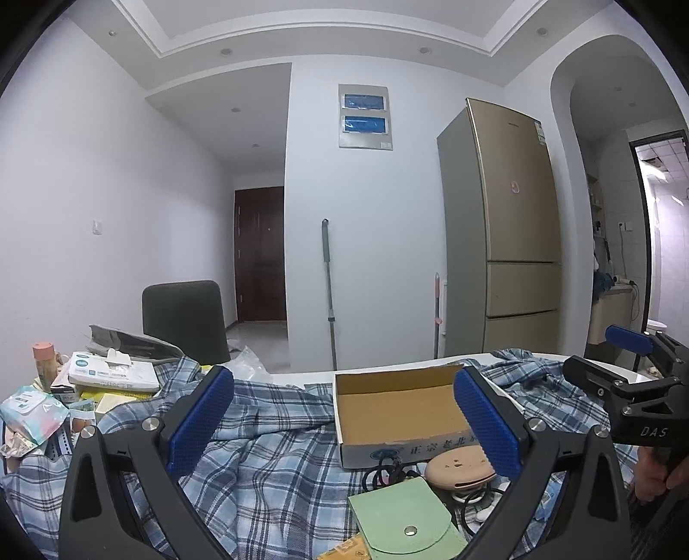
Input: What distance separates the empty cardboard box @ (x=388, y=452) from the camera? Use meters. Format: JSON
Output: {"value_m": 0.240}
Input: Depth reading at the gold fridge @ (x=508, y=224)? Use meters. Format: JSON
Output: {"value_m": 1.004}
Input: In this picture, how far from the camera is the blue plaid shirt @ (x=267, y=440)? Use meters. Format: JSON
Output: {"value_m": 0.282}
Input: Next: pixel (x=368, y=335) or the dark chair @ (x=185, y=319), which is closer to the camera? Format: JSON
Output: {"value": "dark chair @ (x=185, y=319)"}
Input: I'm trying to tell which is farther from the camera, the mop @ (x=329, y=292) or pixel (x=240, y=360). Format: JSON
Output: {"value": "mop @ (x=329, y=292)"}
